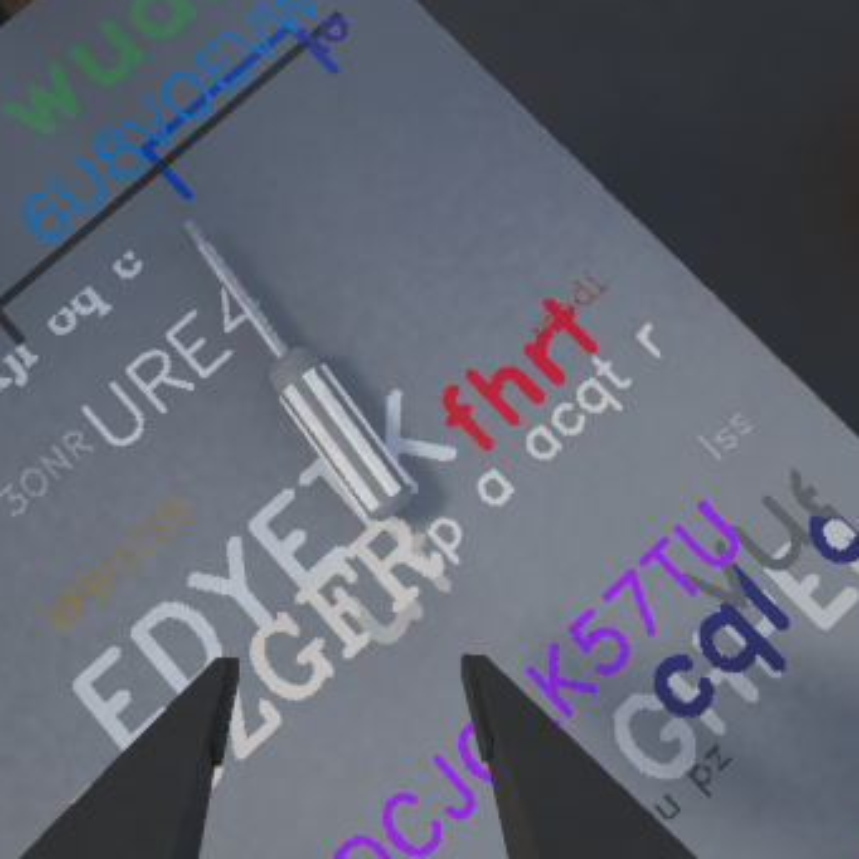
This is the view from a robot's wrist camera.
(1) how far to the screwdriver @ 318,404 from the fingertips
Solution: approximately 3.6 inches
